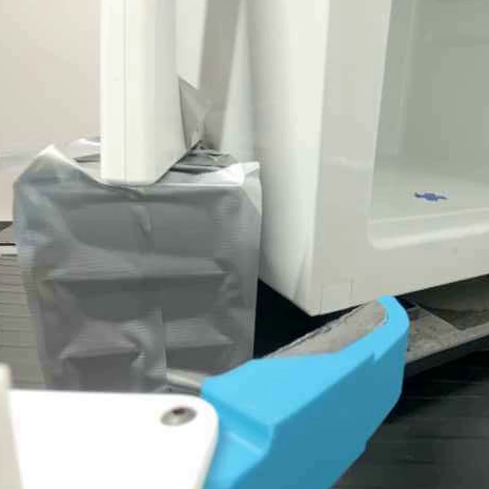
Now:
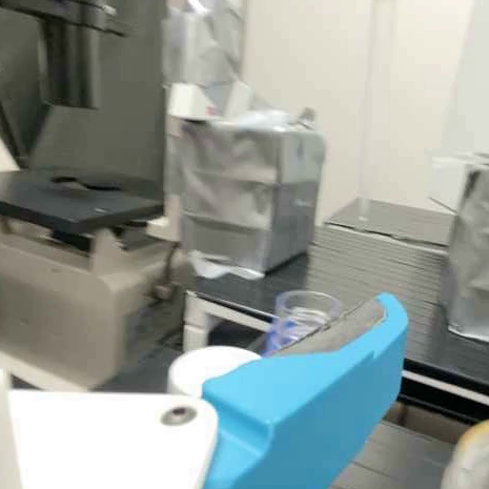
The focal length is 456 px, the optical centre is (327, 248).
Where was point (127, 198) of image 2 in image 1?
out of view
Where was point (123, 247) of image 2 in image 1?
out of view
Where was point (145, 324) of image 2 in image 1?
out of view
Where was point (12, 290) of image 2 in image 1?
out of view
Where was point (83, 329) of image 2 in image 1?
out of view
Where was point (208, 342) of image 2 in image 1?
out of view
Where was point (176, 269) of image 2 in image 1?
out of view
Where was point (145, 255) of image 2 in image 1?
out of view
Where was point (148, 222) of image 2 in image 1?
out of view
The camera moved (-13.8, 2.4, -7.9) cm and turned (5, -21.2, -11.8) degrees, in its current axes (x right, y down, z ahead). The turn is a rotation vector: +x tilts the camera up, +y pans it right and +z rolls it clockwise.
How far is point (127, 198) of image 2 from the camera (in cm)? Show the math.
In image 1: out of view, so can't triangulate
Estimated depth ≈ 44.6 cm
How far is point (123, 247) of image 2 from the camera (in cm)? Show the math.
In image 1: out of view, so can't triangulate
Estimated depth ≈ 42.4 cm
